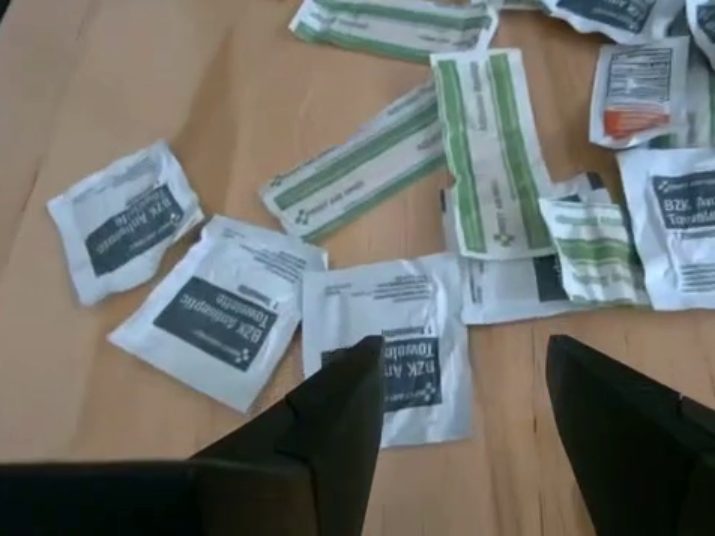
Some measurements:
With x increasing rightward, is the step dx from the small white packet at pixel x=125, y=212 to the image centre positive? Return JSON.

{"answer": "yes"}

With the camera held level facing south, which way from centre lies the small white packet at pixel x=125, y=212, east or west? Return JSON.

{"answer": "east"}

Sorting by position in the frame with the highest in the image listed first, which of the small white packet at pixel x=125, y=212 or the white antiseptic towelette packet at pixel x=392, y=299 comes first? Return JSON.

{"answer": "the small white packet"}

